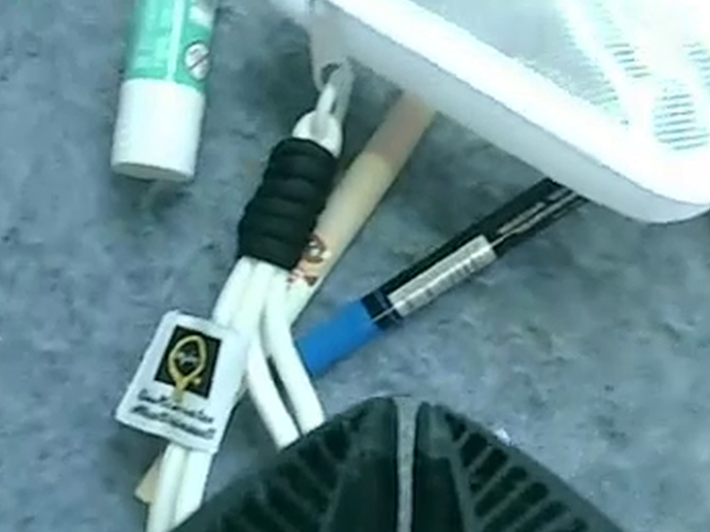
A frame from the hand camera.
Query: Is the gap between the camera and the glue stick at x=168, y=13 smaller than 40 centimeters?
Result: yes
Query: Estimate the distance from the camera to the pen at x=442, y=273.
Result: about 22.6 centimeters
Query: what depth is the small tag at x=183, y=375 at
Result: about 21.6 centimeters
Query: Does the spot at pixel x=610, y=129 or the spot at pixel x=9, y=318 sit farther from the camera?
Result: the spot at pixel x=9, y=318
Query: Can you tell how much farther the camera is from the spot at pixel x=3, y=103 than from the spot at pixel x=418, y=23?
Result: about 5.2 centimeters
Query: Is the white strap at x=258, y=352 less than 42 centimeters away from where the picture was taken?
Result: yes
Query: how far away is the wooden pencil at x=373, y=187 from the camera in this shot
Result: about 23.4 centimeters
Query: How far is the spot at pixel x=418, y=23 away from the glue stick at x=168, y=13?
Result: about 6.8 centimeters
